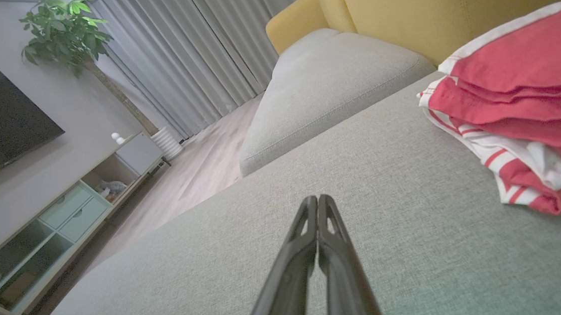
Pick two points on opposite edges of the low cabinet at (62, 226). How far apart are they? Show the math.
True size ≈ 35.1 cm
Edges: (43, 209), (83, 245)
Size in pixels = √((83 - 43)² + (245 - 209)²) = 54 px
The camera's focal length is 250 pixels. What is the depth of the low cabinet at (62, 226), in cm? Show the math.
Distance from the camera = focal length × true size / size in pixels = 250 × 35.1 / 54 = 162.5 cm
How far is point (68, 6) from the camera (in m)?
2.351
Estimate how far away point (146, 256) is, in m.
0.382
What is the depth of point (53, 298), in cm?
163.4
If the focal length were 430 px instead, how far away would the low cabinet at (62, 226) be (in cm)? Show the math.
Distance from the camera = focal length × true size / size in pixels = 430 × 35.1 / 54 = 279.5 cm
